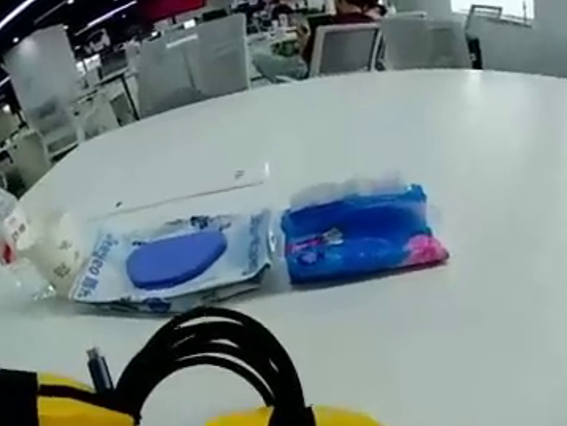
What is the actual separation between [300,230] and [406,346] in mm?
132

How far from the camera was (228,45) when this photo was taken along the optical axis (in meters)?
1.017

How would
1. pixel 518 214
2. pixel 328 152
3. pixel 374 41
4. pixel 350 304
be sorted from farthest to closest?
pixel 374 41 > pixel 328 152 > pixel 518 214 > pixel 350 304

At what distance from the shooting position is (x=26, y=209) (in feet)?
2.106

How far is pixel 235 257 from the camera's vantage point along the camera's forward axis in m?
0.303

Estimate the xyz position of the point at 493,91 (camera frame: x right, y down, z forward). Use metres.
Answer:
(0.505, -0.317, 0.666)

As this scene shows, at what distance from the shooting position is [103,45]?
9.831 ft

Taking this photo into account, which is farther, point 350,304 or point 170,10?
point 170,10

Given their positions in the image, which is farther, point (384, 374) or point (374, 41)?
point (374, 41)

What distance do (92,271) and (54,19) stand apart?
602.9cm

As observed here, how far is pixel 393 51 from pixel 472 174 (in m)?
1.358

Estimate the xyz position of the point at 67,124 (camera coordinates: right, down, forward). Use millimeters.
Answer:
(-1986, -891, 2566)

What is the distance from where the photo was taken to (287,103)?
0.751 metres

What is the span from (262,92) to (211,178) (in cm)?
51.5

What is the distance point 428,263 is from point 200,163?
0.401 metres

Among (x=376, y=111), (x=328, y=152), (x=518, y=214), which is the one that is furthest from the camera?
(x=376, y=111)

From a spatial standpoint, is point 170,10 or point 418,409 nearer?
point 418,409

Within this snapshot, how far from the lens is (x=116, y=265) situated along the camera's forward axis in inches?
13.49

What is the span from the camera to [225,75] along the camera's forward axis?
1.052 metres

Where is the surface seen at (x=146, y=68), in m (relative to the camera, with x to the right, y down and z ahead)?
(-0.507, -0.556, 1.103)

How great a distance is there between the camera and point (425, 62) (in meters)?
1.370

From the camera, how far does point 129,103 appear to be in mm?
3602

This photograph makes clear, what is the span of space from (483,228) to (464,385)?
0.171 metres
